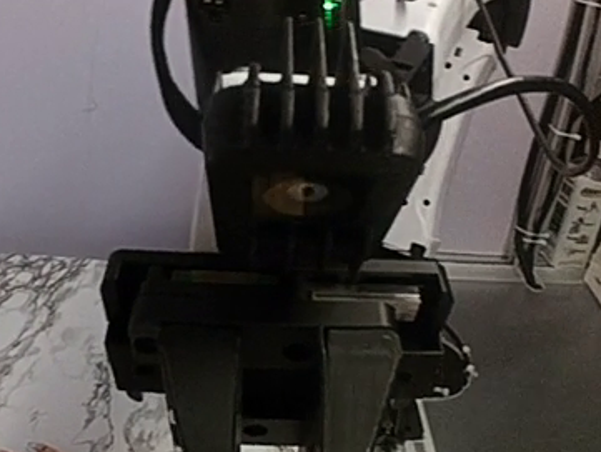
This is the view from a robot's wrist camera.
Distance of the spot at pixel [85, 451] from the lens? No need to be exact.
Answer:
42 centimeters
Distance of the spot at pixel [435, 214] from the lens? No need to be exact.
Answer:
45 centimeters
Distance of the spot at pixel [476, 412] from the lens? No need to be exact.
Answer:
50 centimeters
Distance of the spot at pixel [390, 19] from the lens? No need to be exact.
Answer:
30 centimeters
